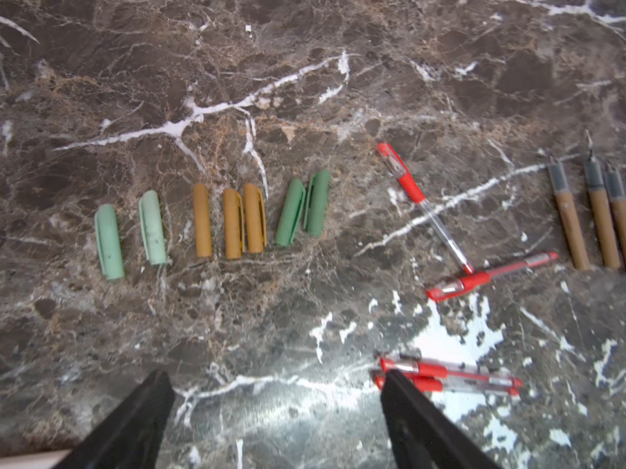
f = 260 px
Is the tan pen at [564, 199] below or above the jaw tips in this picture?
above
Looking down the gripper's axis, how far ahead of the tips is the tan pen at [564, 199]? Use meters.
0.198
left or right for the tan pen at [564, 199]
right
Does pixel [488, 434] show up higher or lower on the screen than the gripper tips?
lower
